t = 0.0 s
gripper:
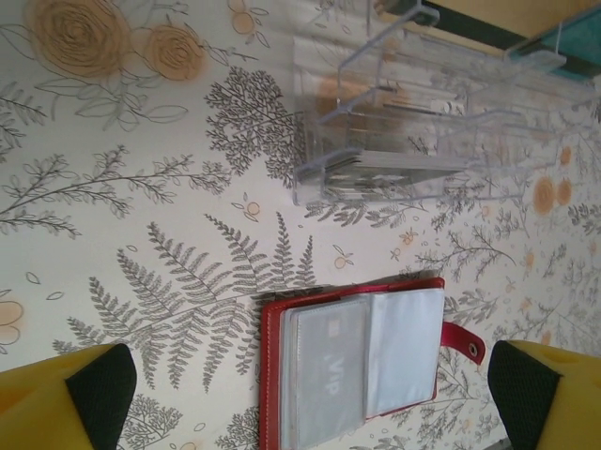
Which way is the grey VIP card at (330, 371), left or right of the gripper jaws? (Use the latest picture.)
My answer: right.
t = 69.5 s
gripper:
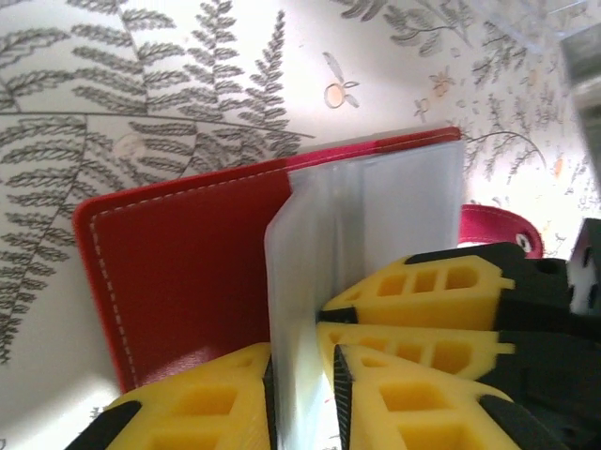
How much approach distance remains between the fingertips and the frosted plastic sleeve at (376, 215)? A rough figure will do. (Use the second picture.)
6cm ahead.
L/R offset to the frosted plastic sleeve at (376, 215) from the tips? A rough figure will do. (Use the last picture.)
For the frosted plastic sleeve at (376, 215): 3cm to the right.
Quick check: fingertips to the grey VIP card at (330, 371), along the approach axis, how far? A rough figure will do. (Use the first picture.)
Looks like 11cm.
